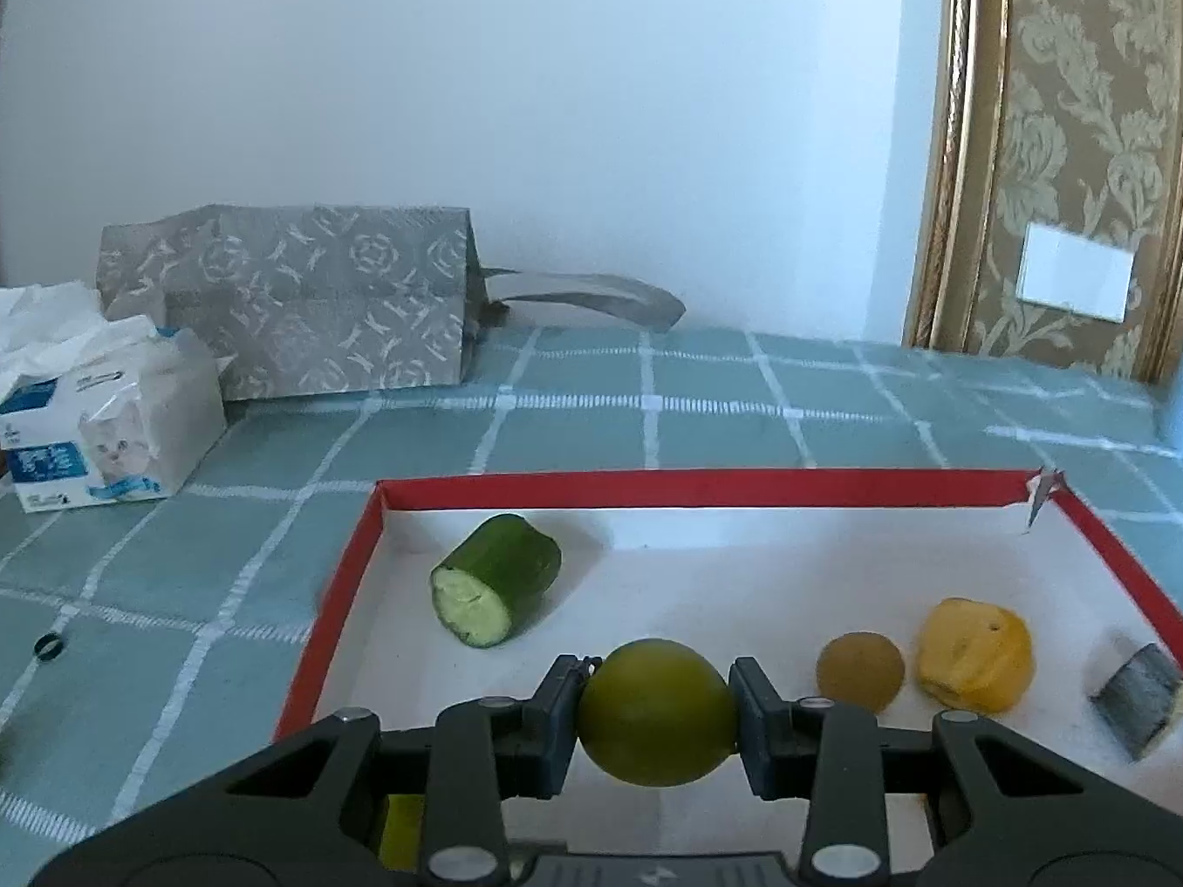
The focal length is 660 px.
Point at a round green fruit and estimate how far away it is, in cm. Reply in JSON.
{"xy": [657, 712], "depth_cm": 12.6}
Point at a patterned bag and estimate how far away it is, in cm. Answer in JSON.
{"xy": [314, 302], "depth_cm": 36.7}
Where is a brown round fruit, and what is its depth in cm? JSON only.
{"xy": [860, 672], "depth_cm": 19.5}
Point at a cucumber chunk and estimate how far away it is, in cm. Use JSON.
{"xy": [496, 578], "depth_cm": 21.0}
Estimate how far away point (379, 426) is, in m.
0.361
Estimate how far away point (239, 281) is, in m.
0.346
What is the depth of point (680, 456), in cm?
35.1
